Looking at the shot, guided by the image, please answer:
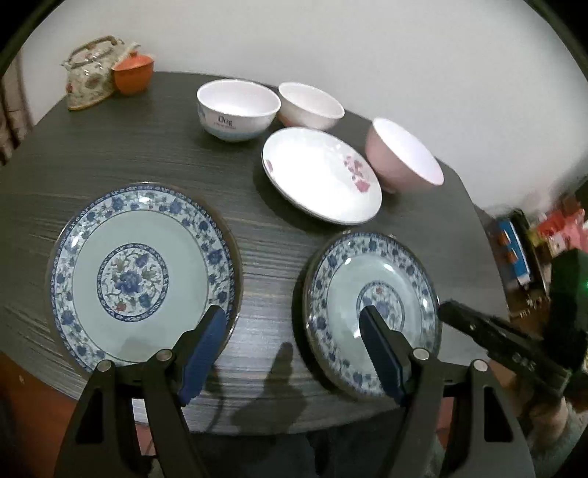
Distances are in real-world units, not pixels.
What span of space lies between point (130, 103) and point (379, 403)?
0.584 meters

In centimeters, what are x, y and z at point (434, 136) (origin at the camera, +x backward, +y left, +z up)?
(-50.1, -40.8, 33.2)

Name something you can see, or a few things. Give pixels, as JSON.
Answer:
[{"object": "orange lidded cup", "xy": [132, 74]}, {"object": "pink bowl", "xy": [404, 158]}, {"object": "patterned teapot", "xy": [90, 72]}]

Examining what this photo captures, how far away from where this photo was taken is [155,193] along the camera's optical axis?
0.636 ft

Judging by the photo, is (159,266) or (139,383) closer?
(139,383)

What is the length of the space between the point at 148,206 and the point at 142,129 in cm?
16.0

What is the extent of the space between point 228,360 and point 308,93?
1.363ft

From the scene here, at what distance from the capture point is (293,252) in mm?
240

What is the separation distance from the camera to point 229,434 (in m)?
0.138

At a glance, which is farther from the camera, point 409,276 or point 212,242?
point 409,276

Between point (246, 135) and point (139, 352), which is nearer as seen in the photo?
point (139, 352)

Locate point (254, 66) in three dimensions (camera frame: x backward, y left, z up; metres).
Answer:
(-0.361, 0.087, 0.400)

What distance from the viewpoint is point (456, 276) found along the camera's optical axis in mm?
343

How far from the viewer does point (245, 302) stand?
0.652 ft

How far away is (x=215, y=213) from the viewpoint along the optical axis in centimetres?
20.2

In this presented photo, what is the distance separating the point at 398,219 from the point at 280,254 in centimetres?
21.7

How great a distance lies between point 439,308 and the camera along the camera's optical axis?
0.168m

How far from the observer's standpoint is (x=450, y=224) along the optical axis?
412 millimetres
